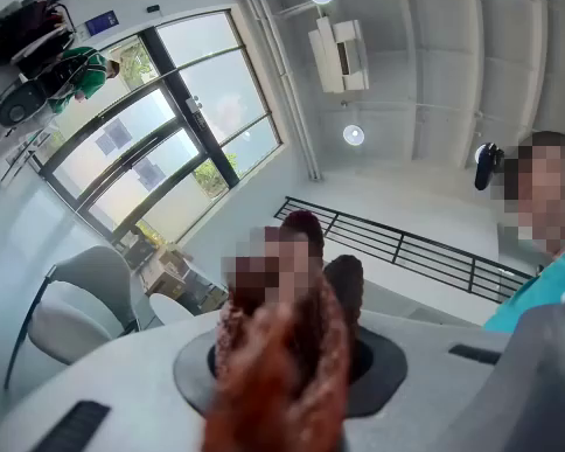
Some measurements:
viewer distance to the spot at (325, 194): 458.4 centimeters
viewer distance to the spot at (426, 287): 243.4 centimeters
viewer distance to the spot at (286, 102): 361.0 centimeters
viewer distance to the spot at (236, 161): 373.1 centimeters
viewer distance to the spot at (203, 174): 324.7 centimeters
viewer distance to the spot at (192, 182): 311.8 centimeters
